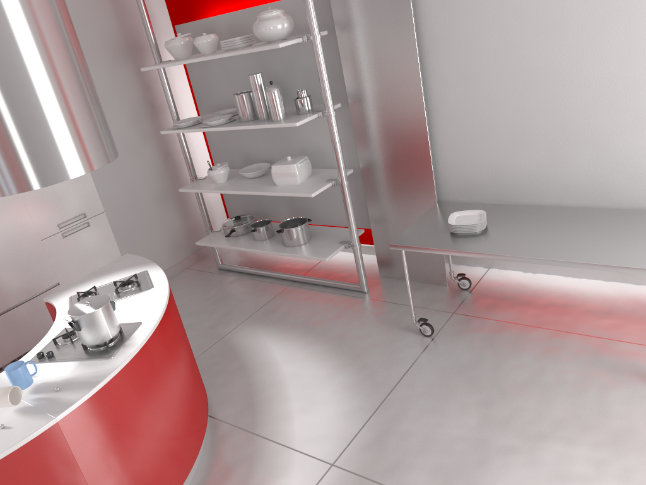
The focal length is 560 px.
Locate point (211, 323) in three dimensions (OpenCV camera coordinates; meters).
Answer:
(-0.89, 0.64, 4.46)

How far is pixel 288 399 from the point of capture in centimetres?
338

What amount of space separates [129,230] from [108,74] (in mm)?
1360

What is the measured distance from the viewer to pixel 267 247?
180 inches

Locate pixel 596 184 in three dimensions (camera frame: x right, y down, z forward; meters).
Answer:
(1.64, -0.35, 3.36)

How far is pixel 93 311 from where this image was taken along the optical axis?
2.49 m

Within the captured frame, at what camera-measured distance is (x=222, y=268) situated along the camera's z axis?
17.6ft

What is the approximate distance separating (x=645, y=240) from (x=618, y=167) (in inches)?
21.7

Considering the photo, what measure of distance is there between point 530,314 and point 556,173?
928mm

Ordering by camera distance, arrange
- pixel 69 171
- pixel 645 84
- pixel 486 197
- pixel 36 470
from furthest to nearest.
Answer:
pixel 486 197
pixel 645 84
pixel 69 171
pixel 36 470

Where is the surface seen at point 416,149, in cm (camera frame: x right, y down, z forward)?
(65, -65, 389)

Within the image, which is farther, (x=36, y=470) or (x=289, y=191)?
(x=289, y=191)

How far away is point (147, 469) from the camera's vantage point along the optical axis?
2554 mm

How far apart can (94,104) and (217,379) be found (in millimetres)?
1984

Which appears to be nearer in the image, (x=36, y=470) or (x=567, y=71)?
(x=36, y=470)

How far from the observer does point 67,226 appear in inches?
181

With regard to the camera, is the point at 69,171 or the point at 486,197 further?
the point at 486,197

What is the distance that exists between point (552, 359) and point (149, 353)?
223 centimetres

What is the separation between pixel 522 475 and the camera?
255 cm

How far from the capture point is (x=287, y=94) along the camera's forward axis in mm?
4433

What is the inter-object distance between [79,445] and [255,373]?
1552mm

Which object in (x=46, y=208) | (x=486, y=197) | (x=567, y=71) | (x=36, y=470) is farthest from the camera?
(x=46, y=208)

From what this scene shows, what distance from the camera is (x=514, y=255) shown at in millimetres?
3028
